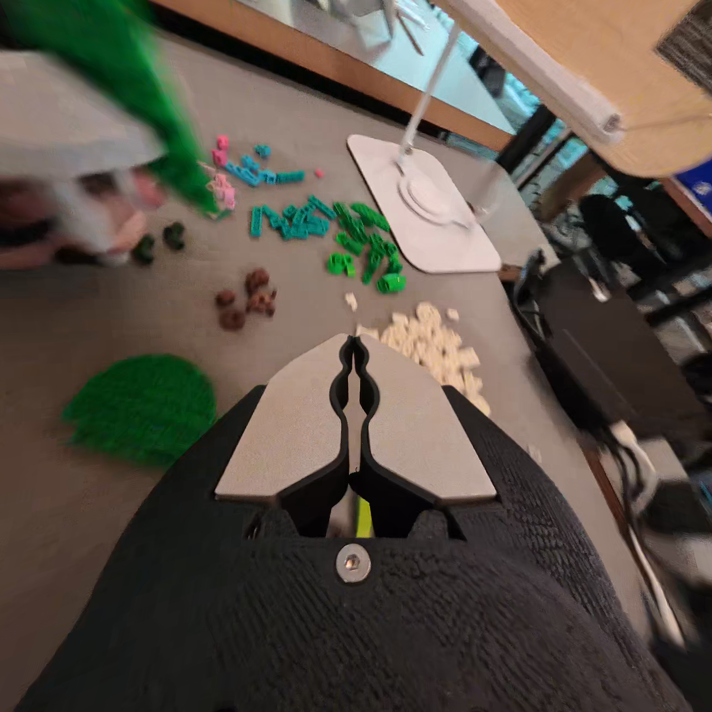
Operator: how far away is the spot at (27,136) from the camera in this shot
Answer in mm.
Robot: 62 mm
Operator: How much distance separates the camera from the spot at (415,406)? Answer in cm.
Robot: 8.7 cm
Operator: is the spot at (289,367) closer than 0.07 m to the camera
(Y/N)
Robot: N
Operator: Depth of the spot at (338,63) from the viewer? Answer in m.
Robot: 0.394 m
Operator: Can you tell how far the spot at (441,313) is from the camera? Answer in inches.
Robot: 12.3 in
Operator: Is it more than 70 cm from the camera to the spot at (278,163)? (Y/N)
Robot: N
